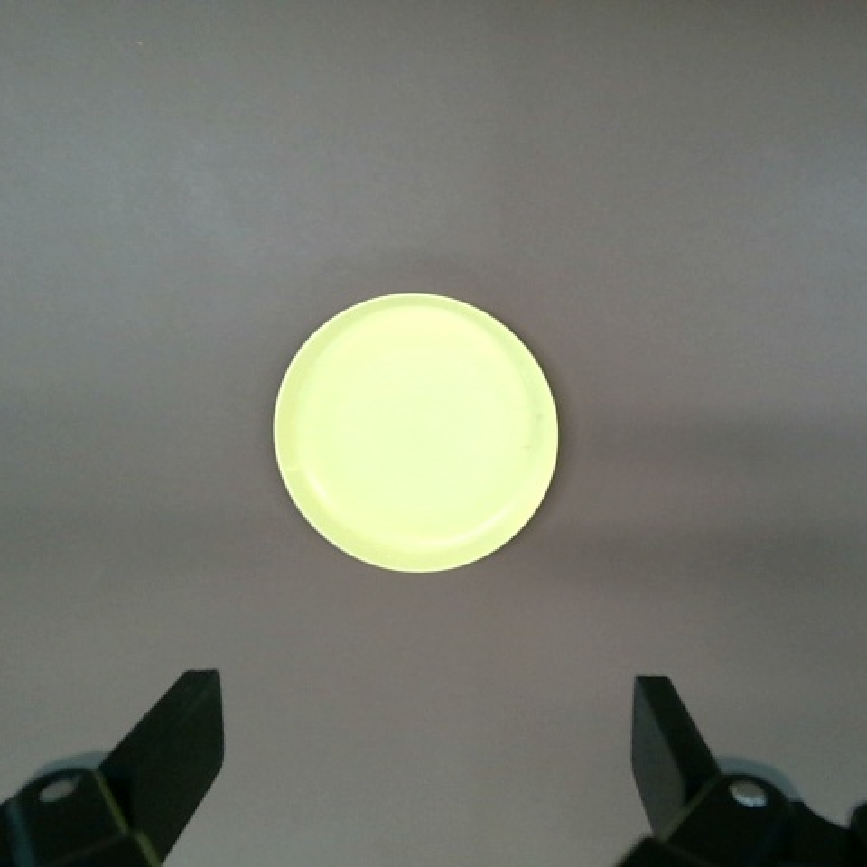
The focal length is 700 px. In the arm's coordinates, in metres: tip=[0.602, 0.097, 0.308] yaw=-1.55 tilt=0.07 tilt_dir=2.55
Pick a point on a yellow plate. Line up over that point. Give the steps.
Yellow plate: pixel (414, 425)
Spot straight below the gripper: (479, 444)
Gap right in the image: about -0.044 m
Gap up in the image: about 0.014 m
Image right, in the arm's axes = (cos(yaw), sin(yaw)) = (cos(-1.55), sin(-1.55)) = (0.021, -1.000)
Image up, in the arm's axes = (-sin(yaw), cos(yaw)) = (1.000, 0.021)
Move = gap right * image right + gap up * image up = -0.044 * (0.021, -1.000) + 0.014 * (1.000, 0.021) = (0.013, 0.044) m
New position = tip + move = (0.602, 0.097) + (0.013, 0.044) = (0.615, 0.141) m
Length of the move = sqrt(0.013^2 + 0.044^2) = 0.046 m
Lined up before the move (within 0.02 m)? 0.046 >= 0.02, so no
